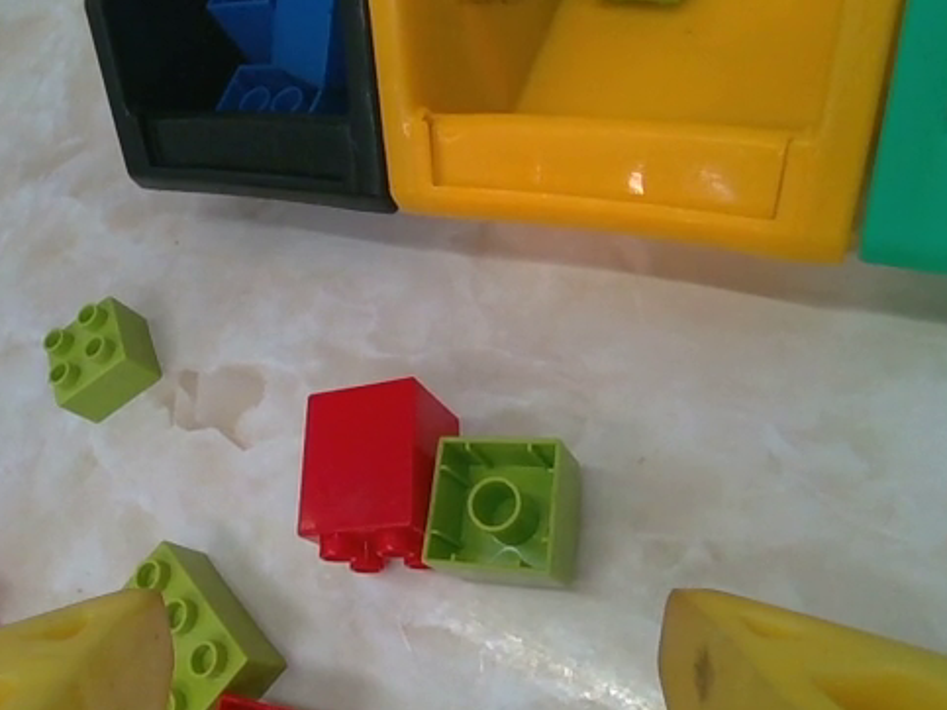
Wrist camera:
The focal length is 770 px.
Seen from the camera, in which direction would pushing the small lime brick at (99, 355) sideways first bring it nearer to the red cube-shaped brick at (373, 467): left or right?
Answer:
Right.
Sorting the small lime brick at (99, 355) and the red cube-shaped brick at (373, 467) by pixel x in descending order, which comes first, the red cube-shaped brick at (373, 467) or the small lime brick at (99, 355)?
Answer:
The red cube-shaped brick.
